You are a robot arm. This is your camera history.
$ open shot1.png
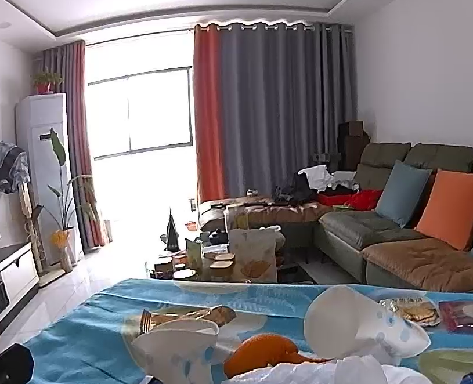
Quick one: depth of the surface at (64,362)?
0.30 m

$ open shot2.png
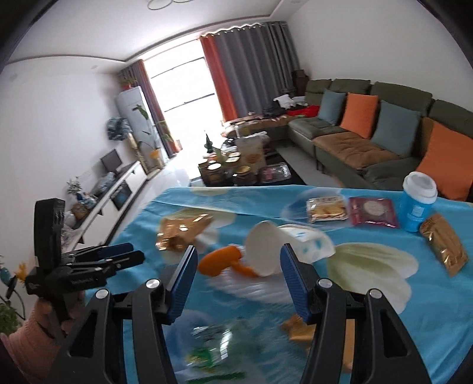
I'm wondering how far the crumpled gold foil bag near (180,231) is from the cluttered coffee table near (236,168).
0.77 m

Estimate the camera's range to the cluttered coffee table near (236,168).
1.00 m

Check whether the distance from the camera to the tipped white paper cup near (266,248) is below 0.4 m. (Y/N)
Y

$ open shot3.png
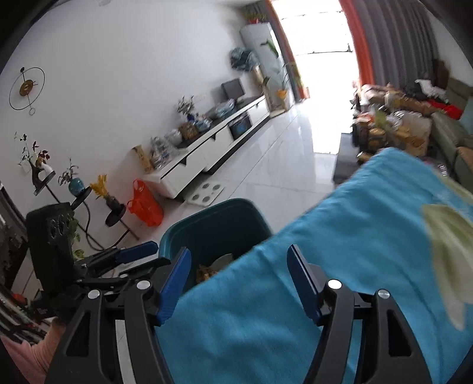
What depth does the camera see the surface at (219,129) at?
1.80 m

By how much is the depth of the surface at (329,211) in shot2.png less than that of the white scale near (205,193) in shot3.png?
1.37 m

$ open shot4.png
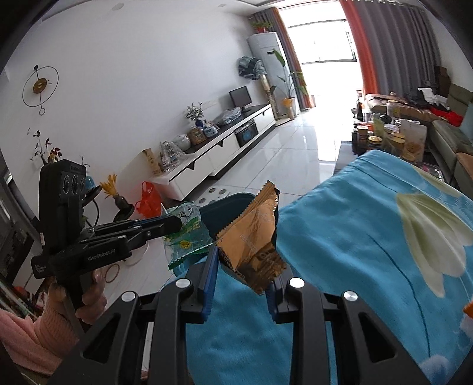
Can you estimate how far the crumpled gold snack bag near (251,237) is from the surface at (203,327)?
0.13 m

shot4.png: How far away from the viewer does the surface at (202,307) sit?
0.07 m

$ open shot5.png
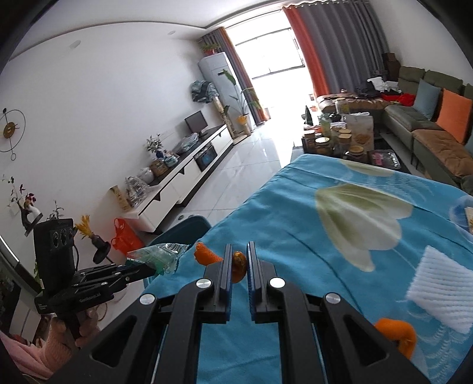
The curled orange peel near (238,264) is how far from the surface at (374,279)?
0.16 m

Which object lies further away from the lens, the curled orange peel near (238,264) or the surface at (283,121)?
the surface at (283,121)

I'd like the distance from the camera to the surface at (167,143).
2.10 m

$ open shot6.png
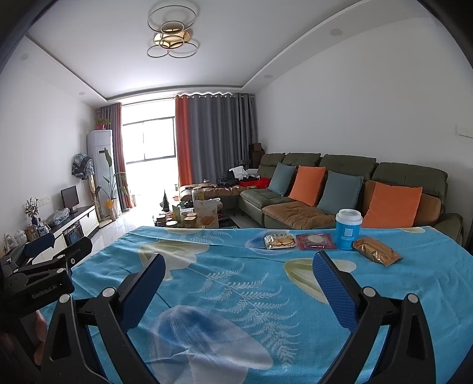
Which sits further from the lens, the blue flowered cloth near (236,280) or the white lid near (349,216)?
the white lid

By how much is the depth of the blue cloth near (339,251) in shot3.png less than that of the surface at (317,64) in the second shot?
1.86 m

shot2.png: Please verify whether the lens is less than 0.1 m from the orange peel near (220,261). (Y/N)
N

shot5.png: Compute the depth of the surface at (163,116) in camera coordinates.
2.03 m

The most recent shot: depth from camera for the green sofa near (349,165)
1.44 m

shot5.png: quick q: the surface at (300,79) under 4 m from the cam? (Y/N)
Y

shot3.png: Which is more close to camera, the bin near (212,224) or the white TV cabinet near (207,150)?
the bin

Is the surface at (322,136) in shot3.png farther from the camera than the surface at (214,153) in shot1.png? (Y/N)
N

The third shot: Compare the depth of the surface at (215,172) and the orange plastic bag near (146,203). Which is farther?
the surface at (215,172)

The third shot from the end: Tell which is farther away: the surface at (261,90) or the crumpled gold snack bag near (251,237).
the surface at (261,90)

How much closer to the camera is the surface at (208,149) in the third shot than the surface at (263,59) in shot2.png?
0.83 m

